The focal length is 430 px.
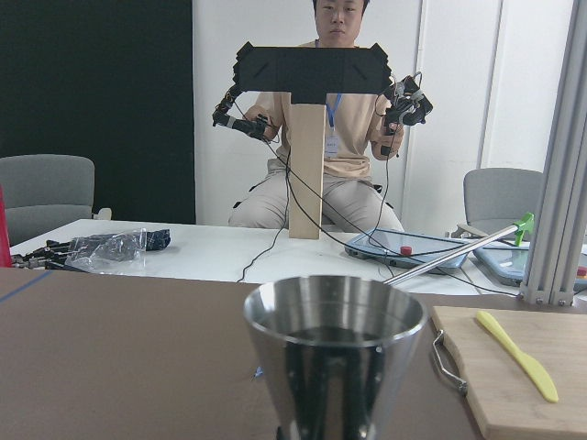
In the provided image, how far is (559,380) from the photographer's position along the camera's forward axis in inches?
16.94

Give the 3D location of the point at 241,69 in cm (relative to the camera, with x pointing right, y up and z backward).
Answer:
(-14.7, 43.2, -120.1)

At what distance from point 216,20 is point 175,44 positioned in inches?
10.43

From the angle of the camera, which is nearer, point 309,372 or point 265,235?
point 309,372

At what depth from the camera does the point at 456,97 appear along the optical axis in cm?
241.3

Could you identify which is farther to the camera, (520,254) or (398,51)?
(398,51)

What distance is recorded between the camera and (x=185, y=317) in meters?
0.576

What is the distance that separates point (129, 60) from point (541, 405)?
2.513 m

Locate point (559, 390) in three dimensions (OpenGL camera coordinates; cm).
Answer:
(26.0, -16.4, -41.5)

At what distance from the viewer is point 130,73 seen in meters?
2.379

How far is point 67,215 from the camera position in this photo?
2106mm

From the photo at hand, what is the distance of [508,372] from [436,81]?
7.392 ft

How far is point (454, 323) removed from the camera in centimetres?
54.5

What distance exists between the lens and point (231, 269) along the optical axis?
3.405 feet

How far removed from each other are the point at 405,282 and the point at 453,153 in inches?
68.85

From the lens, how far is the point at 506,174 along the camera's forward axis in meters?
2.059

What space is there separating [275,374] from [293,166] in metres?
1.052

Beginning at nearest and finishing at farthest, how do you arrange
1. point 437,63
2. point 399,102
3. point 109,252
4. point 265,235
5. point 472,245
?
1. point 109,252
2. point 472,245
3. point 399,102
4. point 265,235
5. point 437,63

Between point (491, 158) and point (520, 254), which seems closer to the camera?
point (520, 254)

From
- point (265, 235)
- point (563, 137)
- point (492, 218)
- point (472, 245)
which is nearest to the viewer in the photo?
point (563, 137)

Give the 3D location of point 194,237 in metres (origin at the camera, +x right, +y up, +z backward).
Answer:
(-0.297, -0.046, -1.279)

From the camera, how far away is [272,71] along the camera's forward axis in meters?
1.189

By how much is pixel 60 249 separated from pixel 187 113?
1598 mm
